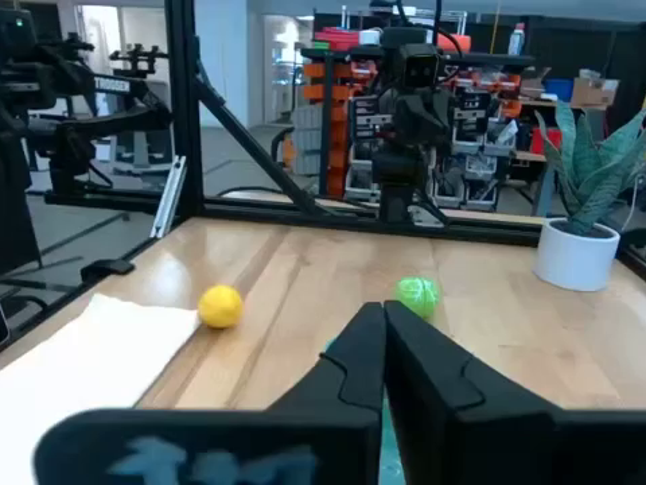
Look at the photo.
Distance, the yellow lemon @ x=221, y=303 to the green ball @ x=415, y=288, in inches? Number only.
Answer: 7.5
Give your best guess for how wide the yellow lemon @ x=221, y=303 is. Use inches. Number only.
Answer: 1.6
